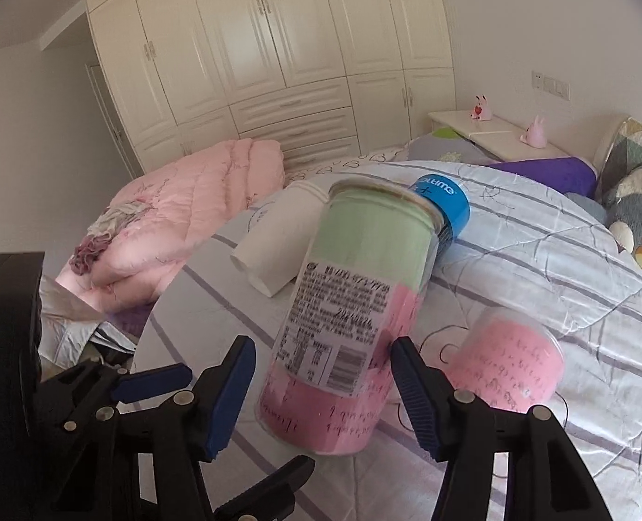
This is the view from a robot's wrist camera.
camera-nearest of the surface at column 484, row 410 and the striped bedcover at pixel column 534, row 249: the surface at column 484, row 410
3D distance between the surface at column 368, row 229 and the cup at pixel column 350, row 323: 0.04 m
